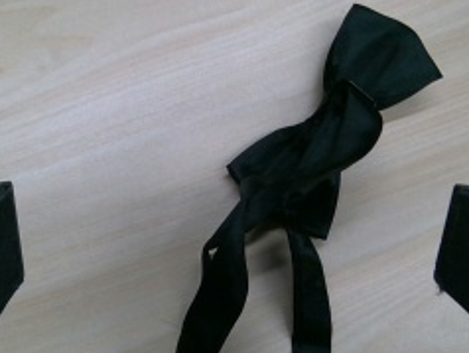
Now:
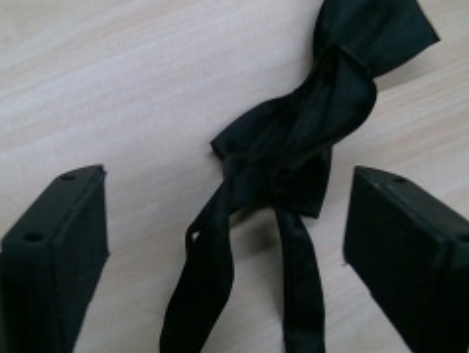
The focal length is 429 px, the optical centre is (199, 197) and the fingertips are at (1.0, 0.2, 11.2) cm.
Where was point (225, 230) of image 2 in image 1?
[241, 247]
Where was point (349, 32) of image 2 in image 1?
[358, 68]
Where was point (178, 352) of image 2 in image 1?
out of view
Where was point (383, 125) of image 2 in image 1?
[389, 153]
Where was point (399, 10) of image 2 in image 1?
[403, 49]
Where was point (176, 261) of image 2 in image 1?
[193, 275]
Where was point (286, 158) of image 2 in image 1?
[298, 182]
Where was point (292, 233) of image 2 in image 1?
[302, 252]
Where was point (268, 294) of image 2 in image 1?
[279, 310]
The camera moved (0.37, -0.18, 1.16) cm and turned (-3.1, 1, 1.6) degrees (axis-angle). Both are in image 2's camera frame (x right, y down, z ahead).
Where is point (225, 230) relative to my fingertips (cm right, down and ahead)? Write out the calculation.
In image 1: (241, 247)
Lens distortion: small
Without the rotation = (241, 247) rotated by (3.1, -1, -1.6) degrees = (234, 222)
Parallax in x = 234 - 225 = 9 px, too small to triangulate
Depth ≈ 12.1 cm
Right of the camera = (x - centre x) · depth / focal length = (225 - 199) · 12.1 / 429 = 0.7 cm
Down from the camera = (y - centre y) · depth / focal length = (230 - 197) · 12.1 / 429 = 0.9 cm
Offset = (right, down, depth) - fingertips = (0.7, 0.9, 12.1) - (1.0, 0.2, 11.2) = (-0.3, 0.7, 0.9) cm
Between the fingers? maybe
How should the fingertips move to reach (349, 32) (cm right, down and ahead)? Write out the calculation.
In image 1: (358, 68)
Lens distortion: small
Without the rotation = (358, 68) rotated by (3.1, -1, -1.6) degrees = (348, 39)
Parallax in y = 39 - 32 = 7 px, too small to triangulate
Depth ≈ 17.1 cm
Right of the camera = (x - centre x) · depth / focal length = (349 - 199) · 17.1 / 429 = 6.0 cm
Down from the camera = (y - centre y) · depth / focal length = (32 - 197) · 17.1 / 429 = -6.6 cm
Offset = (right, down, depth) - fingertips = (6.0, -6.6, 17.1) - (1.0, 0.2, 11.2) = (5.0, -6.8, 5.9) cm
Between the fingers? no
